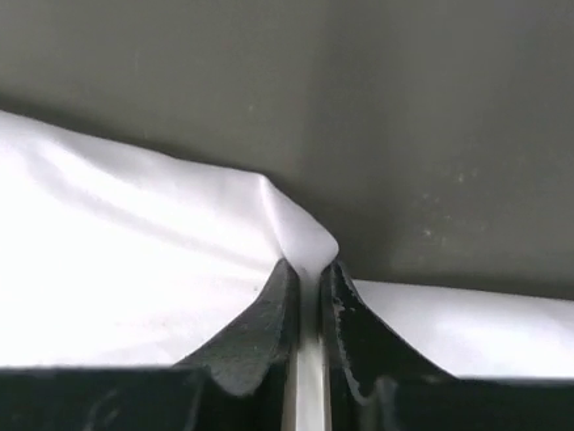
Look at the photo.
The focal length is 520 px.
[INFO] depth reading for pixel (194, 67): 0.132 metres
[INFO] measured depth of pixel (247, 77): 0.131 metres
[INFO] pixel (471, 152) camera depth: 0.132 metres
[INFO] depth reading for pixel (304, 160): 0.138 metres
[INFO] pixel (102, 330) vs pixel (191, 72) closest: pixel (191, 72)
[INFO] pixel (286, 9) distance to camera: 0.124 metres
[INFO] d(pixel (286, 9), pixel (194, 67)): 0.028 metres
